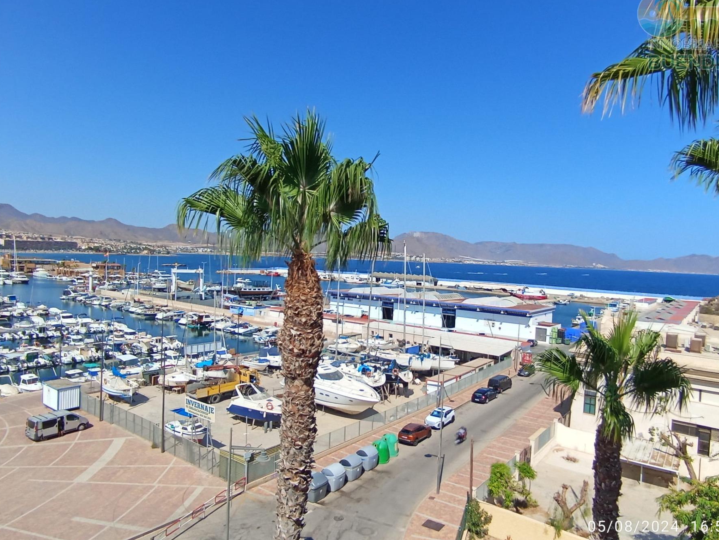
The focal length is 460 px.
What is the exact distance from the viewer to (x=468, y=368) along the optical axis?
34822 mm

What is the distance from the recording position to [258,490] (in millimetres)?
16232

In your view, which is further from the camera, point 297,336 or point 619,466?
point 619,466

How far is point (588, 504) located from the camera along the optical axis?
16.0 meters

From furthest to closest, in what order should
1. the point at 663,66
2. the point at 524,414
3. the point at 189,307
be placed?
the point at 189,307 > the point at 524,414 > the point at 663,66

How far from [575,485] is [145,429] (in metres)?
18.4

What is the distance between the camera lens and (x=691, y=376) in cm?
1827

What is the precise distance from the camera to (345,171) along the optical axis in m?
5.57

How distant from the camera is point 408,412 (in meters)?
25.3

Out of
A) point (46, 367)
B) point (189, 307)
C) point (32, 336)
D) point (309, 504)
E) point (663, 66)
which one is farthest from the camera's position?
point (189, 307)

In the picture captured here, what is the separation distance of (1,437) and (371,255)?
24353 mm

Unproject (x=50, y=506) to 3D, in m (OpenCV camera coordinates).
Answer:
(-10.18, 7.80, 15.56)

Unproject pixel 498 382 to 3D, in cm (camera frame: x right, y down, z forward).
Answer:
(897, 725, 2960)

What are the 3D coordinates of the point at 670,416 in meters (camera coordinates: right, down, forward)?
(13.03, 6.14, 19.11)

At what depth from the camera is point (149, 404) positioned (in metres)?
29.2

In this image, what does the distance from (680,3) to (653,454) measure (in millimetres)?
19621

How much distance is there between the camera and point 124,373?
36638 millimetres

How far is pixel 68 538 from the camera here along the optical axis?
13636mm

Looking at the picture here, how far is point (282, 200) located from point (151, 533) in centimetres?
1254

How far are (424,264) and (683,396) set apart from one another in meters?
42.4

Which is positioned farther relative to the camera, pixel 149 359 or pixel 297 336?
pixel 149 359

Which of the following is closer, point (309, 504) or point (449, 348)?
point (309, 504)

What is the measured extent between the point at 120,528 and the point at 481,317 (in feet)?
123
